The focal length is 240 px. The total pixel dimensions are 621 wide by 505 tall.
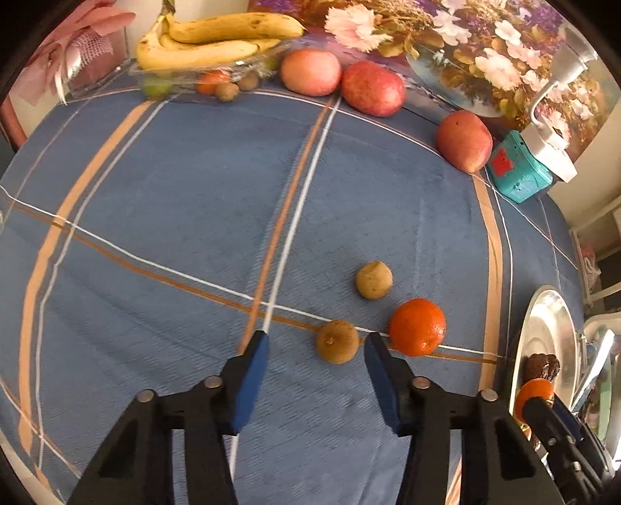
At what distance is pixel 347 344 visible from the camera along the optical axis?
0.130 meters

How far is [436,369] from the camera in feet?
0.507

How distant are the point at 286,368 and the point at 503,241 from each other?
262mm

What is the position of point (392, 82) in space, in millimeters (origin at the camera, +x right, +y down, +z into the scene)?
(86, -210, 190)

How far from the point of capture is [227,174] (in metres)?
0.169

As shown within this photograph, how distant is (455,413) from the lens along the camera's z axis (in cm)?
6.1

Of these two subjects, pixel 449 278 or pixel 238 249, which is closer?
pixel 238 249

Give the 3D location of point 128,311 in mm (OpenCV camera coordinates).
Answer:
(-126, 26, 124)

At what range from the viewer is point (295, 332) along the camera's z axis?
0.476 ft

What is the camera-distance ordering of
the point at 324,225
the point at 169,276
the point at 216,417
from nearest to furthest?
the point at 216,417
the point at 169,276
the point at 324,225

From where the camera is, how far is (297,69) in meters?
0.189

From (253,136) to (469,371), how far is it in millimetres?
281

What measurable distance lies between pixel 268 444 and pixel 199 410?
86 millimetres

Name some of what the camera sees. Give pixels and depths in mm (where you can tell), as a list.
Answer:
- teal box (518, 171)
- small brown fruit (336, 341): 129 mm

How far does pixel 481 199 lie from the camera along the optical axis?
0.222m

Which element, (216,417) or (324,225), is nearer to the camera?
(216,417)

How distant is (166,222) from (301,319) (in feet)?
0.395

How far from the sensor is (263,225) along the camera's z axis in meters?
0.162
